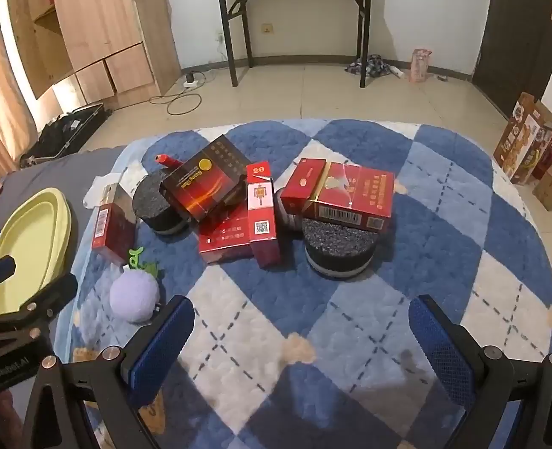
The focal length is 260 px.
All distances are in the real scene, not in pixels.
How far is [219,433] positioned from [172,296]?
15.1cm

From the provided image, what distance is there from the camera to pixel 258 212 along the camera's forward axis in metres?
0.24

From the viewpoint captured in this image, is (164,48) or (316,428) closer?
(316,428)

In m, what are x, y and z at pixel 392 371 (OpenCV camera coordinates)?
(0.101, 0.132, 0.191)

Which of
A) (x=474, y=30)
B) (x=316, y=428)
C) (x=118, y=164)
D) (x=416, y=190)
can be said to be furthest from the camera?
(x=474, y=30)

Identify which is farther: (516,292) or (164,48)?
(164,48)

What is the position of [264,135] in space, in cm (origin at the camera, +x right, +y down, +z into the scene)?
(-1.9, -13.1, 37.5)

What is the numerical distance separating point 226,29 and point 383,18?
1.08m

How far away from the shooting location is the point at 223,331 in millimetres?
237

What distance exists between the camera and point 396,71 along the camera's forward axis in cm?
147.3

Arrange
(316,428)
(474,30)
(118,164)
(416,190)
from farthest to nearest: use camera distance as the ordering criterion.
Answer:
(474,30)
(118,164)
(416,190)
(316,428)

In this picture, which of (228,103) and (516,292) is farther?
(228,103)

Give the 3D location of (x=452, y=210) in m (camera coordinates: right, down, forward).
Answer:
(0.209, -0.017, 0.262)

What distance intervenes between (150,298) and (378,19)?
6.675 feet

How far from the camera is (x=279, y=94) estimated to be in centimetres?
140.0

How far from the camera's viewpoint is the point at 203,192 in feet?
0.84

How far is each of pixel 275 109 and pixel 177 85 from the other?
955 mm

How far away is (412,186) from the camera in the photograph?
0.947 feet

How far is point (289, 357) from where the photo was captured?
0.22 metres

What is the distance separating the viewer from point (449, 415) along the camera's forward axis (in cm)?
15.0

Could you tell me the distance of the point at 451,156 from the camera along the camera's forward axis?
0.31 m

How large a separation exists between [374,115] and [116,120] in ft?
5.52

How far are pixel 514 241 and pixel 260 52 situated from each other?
2008mm
